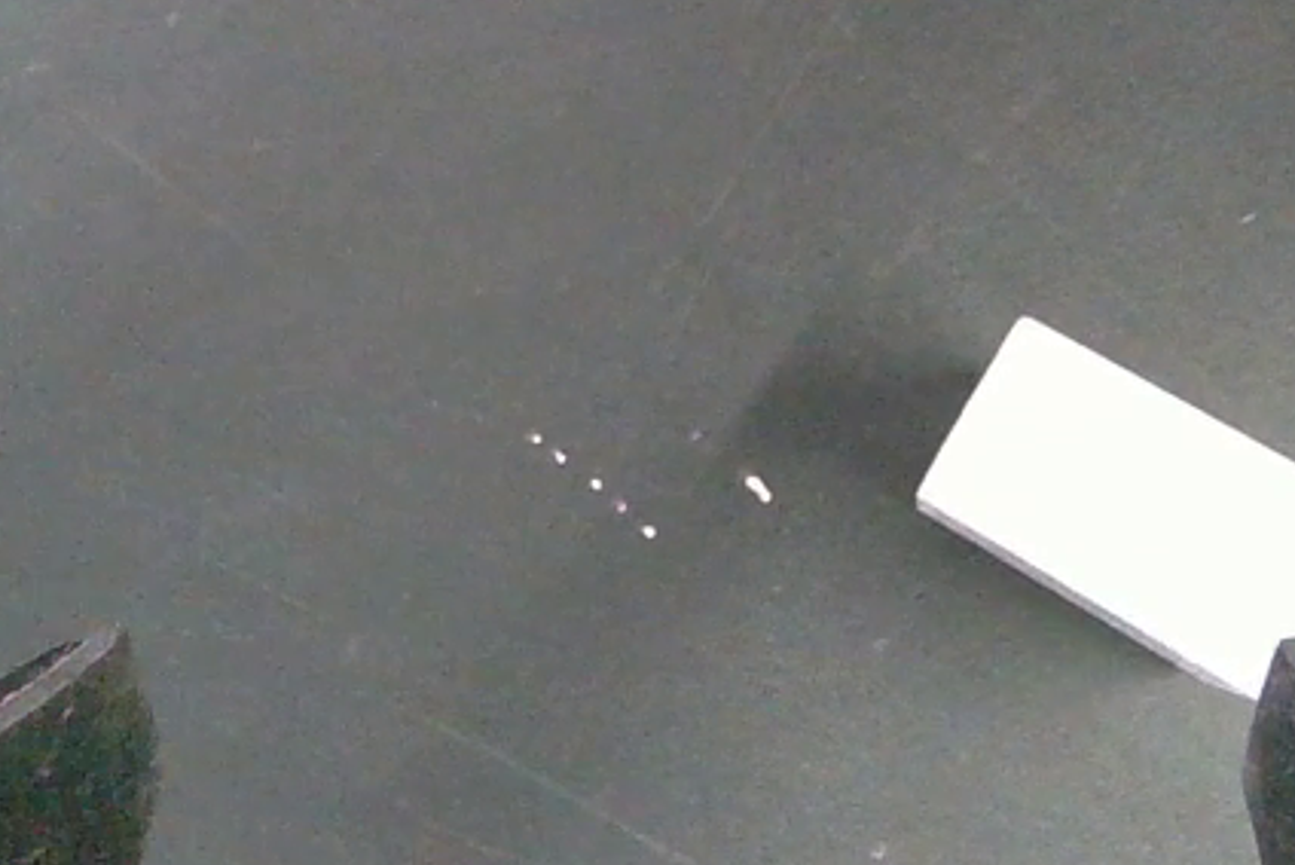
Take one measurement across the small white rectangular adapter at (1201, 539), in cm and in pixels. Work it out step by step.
Physical size ≈ 2.9 cm
Edges: (1143, 642), (1257, 443)
Size in pixels = sqrt((1257 - 1143)^2 + (642 - 443)^2) = 229 px
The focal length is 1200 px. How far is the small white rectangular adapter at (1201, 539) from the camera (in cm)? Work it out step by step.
Distance from the camera = focal length * physical size / size in pixels = 1200 * 2.9 / 229 = 15.2 cm
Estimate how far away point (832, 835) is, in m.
0.195
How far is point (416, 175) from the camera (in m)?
0.235
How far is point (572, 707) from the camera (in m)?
0.208
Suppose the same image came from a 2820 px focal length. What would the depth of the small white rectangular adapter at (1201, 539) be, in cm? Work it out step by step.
Distance from the camera = focal length * physical size / size in pixels = 2820 * 2.9 / 229 = 35.7 cm
